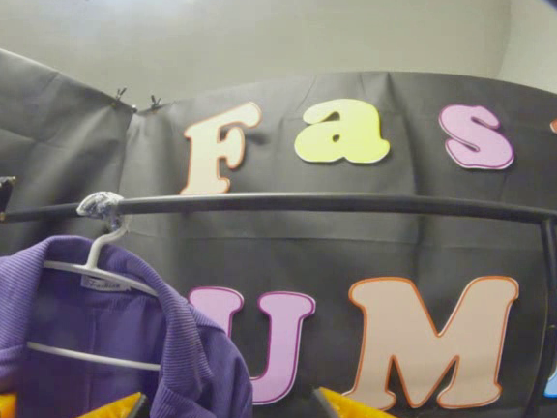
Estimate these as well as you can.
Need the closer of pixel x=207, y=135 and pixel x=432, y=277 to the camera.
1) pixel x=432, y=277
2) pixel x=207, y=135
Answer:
1
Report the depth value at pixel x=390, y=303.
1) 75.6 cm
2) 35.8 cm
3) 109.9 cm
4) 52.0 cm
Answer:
4
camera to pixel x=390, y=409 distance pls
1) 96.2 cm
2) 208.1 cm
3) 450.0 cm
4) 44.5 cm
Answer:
4
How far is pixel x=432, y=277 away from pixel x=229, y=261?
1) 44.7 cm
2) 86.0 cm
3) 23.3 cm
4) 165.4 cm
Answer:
1
